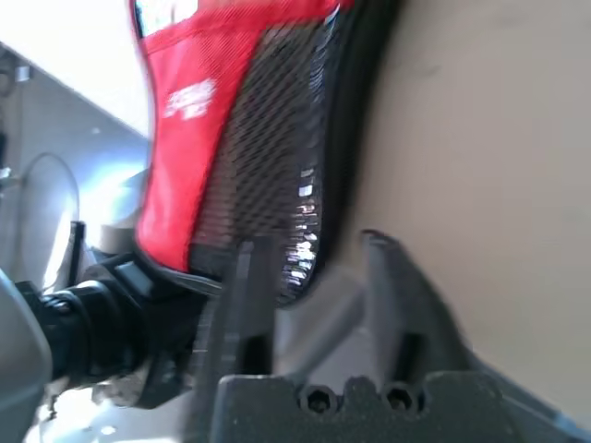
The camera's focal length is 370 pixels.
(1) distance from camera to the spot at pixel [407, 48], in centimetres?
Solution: That's 13 centimetres.
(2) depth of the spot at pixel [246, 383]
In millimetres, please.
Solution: Roughly 60 millimetres.
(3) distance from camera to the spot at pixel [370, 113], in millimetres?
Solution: I'd say 141 millimetres.
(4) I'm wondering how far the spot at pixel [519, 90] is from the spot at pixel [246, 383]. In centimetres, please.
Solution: Straight line: 12 centimetres.
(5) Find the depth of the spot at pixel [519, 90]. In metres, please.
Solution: The camera is 0.11 metres from the spot at pixel [519, 90].
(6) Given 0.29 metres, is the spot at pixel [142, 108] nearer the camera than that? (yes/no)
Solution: yes
